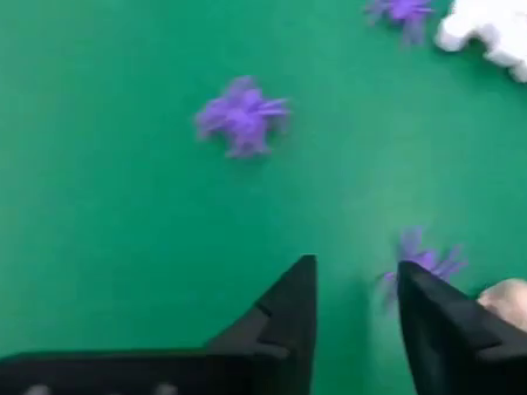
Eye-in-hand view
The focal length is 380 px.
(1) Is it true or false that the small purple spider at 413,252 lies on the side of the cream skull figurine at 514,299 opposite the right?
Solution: true
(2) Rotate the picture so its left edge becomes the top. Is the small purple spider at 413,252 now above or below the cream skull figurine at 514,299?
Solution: above
